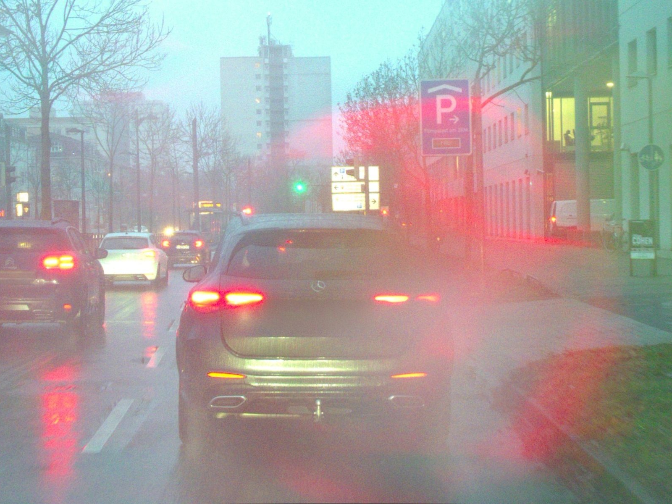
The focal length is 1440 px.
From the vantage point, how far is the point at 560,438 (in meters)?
9.91

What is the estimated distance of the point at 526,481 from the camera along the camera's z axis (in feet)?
28.6

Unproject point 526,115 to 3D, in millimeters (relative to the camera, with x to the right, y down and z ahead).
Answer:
(9905, -7062, 74919)

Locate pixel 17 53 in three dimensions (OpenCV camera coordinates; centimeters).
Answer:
(-949, -587, 4289)

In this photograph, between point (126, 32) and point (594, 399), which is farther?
point (126, 32)

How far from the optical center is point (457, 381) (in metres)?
8.80

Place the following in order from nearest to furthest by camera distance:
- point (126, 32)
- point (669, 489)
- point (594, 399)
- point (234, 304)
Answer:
1. point (669, 489)
2. point (234, 304)
3. point (594, 399)
4. point (126, 32)

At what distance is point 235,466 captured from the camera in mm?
8678

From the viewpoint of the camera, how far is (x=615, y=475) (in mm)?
8302

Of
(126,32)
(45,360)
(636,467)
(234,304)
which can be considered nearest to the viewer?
(636,467)

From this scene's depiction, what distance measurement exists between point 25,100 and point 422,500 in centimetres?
3614

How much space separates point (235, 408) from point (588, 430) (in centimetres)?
244

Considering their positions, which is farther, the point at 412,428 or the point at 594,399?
the point at 594,399

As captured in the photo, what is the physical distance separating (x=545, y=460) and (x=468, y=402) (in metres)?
0.70

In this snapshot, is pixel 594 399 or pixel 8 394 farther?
pixel 8 394

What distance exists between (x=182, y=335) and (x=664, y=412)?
3.29 metres

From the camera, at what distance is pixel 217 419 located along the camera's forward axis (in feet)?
28.8

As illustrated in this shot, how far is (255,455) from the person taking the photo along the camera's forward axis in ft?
28.6

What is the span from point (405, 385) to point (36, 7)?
3724 cm

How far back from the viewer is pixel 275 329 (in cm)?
879

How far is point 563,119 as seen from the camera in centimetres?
6636

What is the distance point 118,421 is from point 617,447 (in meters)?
3.07

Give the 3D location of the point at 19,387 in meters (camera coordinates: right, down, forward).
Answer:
(-4.13, 1.75, 18.78)
